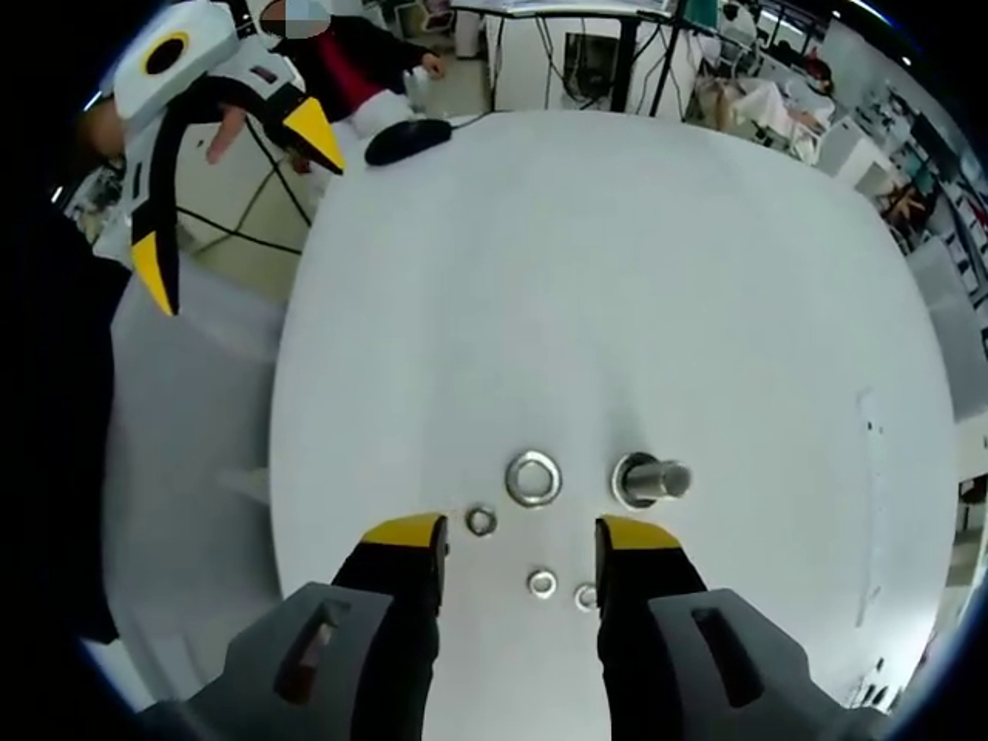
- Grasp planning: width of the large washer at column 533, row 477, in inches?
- About 1.4 in
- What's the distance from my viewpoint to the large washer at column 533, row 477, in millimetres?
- About 197 mm
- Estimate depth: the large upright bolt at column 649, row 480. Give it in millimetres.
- About 146 mm
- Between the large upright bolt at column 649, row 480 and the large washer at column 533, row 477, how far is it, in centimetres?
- About 7.5 cm
